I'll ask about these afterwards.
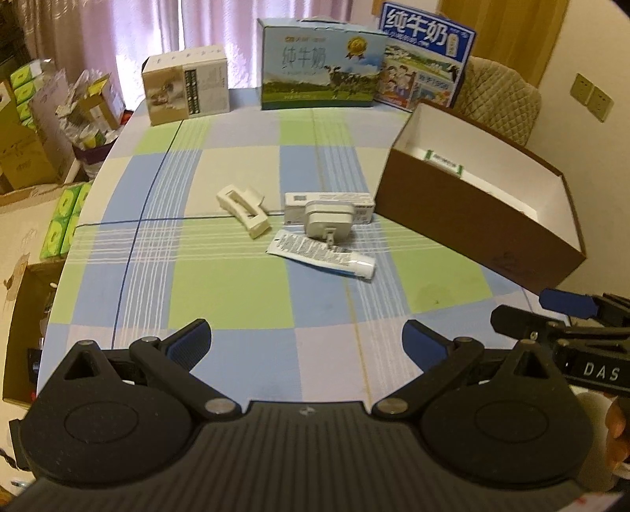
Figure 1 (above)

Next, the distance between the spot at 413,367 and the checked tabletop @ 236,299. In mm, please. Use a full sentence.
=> The real-world distance between the spot at 413,367 and the checked tabletop @ 236,299 is approximately 224 millimetres.
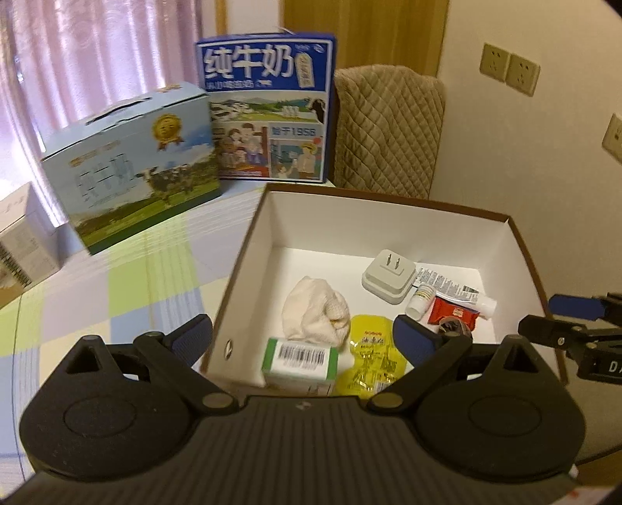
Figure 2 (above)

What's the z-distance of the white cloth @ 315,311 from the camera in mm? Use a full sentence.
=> From where the picture was taken, the white cloth @ 315,311 is about 302 millimetres away.
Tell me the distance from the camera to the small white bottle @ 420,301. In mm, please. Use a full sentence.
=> As far as I can tell, the small white bottle @ 420,301 is 348 millimetres from the camera.
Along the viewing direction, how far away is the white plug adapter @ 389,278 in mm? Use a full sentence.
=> Along the camera's viewing axis, the white plug adapter @ 389,278 is 365 millimetres out.
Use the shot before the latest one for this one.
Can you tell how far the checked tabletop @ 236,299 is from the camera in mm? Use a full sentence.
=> Seen from the camera, the checked tabletop @ 236,299 lies at a depth of 339 millimetres.
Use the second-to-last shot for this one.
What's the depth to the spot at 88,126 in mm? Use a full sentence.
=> The range from the camera to the spot at 88,126 is 809 millimetres.
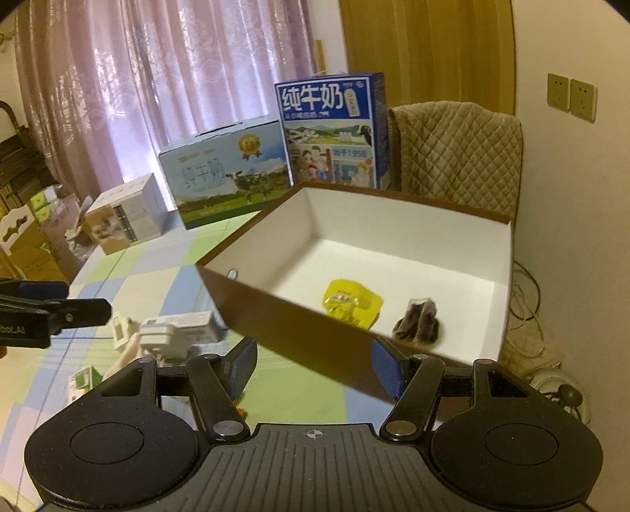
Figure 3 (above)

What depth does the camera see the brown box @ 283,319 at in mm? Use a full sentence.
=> Looking through the camera, the brown box @ 283,319 is about 293 millimetres away.
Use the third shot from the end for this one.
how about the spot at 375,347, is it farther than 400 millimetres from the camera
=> no
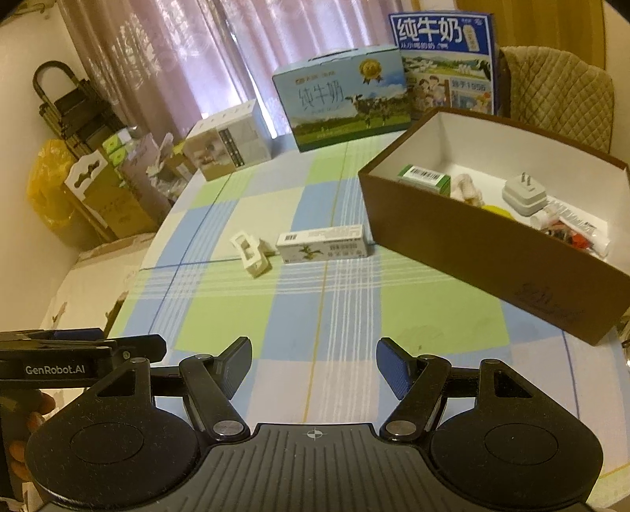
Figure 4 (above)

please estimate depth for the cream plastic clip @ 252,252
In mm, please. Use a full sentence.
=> The cream plastic clip @ 252,252 has a depth from the camera of 452 millimetres.
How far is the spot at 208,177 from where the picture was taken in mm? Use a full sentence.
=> From the lens, the spot at 208,177 is about 691 millimetres away.
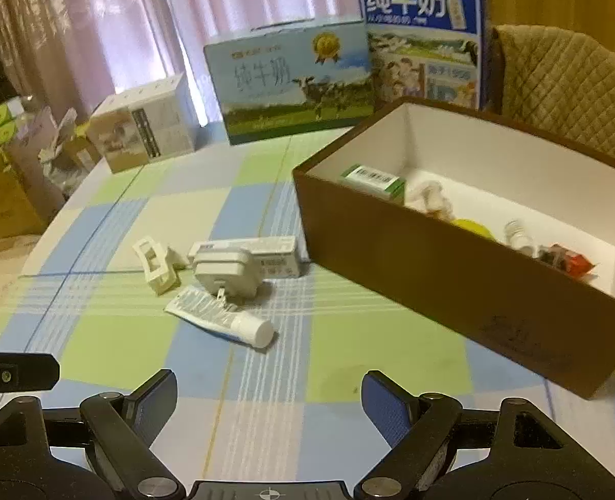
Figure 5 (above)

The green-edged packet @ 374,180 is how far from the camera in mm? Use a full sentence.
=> In this image, the depth of the green-edged packet @ 374,180 is roughly 336 millimetres.
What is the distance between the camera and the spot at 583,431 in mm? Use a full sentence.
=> The distance between the camera and the spot at 583,431 comes out to 241 millimetres.
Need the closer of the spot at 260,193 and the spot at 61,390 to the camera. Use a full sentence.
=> Of the spot at 61,390 and the spot at 260,193, the one nearer the lens is the spot at 61,390.
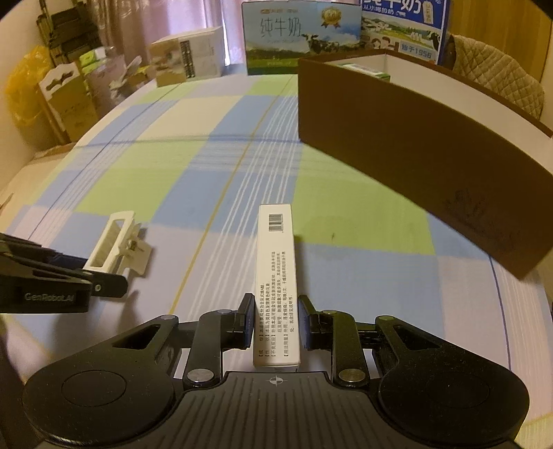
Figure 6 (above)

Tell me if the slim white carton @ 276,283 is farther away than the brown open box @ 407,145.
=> no
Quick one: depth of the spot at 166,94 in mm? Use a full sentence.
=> The spot at 166,94 is at a depth of 515 millimetres.
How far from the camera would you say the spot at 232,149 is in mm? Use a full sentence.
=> The spot at 232,149 lies at roughly 337 millimetres from the camera.
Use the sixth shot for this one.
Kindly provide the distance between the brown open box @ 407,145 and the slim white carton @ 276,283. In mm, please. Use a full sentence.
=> A straight line from the brown open box @ 407,145 to the slim white carton @ 276,283 would be 192 millimetres long.
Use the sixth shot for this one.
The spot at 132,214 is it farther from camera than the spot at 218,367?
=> yes
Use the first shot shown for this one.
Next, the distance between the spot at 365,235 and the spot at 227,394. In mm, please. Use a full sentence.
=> Measured point to point, the spot at 365,235 and the spot at 227,394 are 282 millimetres apart.
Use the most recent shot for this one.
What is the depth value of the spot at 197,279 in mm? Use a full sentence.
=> Looking through the camera, the spot at 197,279 is about 211 millimetres away.
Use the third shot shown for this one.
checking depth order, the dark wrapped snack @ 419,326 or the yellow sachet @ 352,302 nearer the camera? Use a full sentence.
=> Comparing how far the dark wrapped snack @ 419,326 and the yellow sachet @ 352,302 are from the camera, the nearer is the dark wrapped snack.
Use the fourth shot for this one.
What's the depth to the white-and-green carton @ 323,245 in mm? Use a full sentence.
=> The distance between the lens and the white-and-green carton @ 323,245 is 403 millimetres.
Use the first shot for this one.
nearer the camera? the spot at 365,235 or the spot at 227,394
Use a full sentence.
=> Of the two, the spot at 365,235 and the spot at 227,394, the one nearest the camera is the spot at 227,394.
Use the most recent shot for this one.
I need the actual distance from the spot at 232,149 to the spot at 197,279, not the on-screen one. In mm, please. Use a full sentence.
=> In the real scene, the spot at 232,149 and the spot at 197,279 are separated by 202 millimetres, point to point.
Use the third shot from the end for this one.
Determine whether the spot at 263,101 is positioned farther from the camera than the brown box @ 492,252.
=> yes
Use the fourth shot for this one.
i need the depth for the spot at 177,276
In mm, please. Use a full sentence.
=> The depth of the spot at 177,276 is 500 millimetres.
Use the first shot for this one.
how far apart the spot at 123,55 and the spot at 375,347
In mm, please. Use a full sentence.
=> In the real scene, the spot at 123,55 and the spot at 375,347 are separated by 1705 millimetres, point to point.
